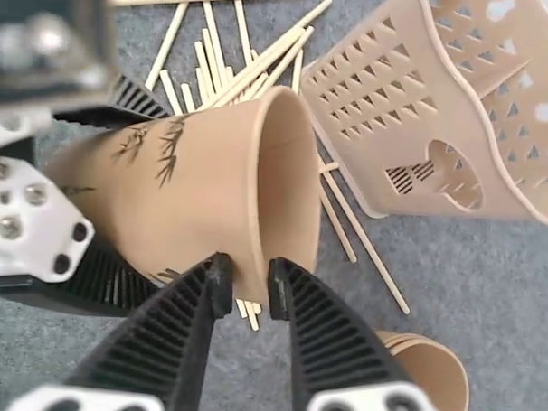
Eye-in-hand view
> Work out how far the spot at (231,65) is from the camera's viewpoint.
Roughly 31.5 cm from the viewpoint.
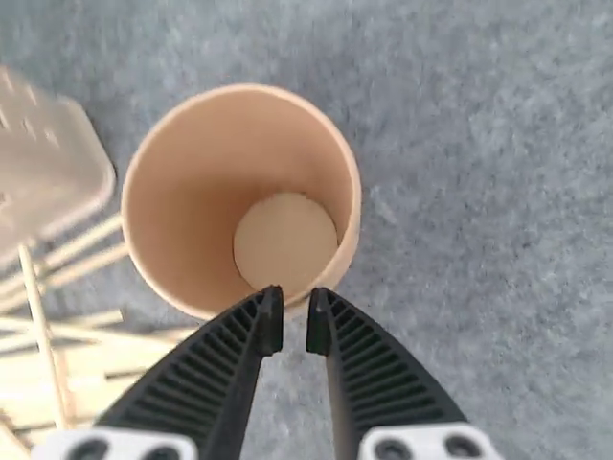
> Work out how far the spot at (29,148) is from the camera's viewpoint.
Roughly 19.4 cm from the viewpoint.
